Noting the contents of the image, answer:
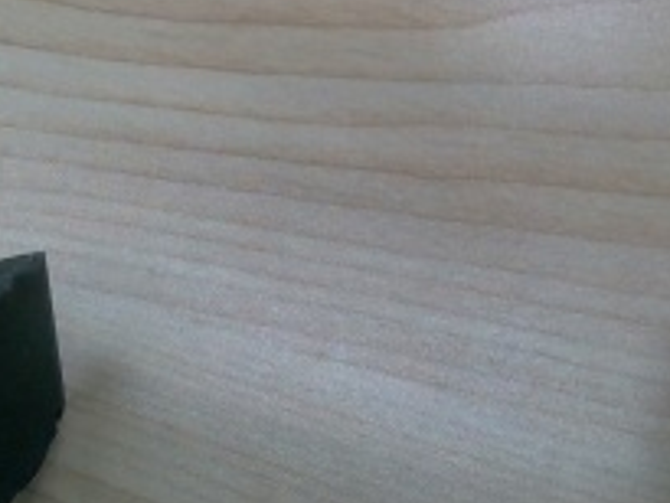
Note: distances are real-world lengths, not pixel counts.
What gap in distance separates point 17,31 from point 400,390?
94 mm

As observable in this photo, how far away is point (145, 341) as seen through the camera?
0.338 ft

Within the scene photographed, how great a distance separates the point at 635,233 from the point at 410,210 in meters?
0.035

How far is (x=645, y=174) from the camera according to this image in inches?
4.51

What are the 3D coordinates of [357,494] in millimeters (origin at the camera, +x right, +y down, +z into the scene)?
(3, 32, 94)

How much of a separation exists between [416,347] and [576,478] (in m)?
0.027

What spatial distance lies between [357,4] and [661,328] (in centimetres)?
7.7

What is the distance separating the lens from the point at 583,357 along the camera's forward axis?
0.333ft

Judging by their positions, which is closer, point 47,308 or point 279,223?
point 47,308

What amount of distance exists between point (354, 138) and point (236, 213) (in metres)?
0.023

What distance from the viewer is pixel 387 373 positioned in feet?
0.330

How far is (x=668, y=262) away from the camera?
108mm

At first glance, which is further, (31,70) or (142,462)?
(31,70)

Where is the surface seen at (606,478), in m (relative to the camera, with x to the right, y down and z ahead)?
(0.036, 0.030, 0.094)

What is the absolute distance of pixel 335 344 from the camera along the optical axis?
10.2cm

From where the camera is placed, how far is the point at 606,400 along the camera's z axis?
9.9 centimetres

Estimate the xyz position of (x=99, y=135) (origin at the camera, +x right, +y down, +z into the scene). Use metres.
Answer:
(-0.039, -0.019, 0.118)

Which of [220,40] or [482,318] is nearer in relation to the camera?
[482,318]

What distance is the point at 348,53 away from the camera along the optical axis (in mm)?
125

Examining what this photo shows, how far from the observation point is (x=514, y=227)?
111mm
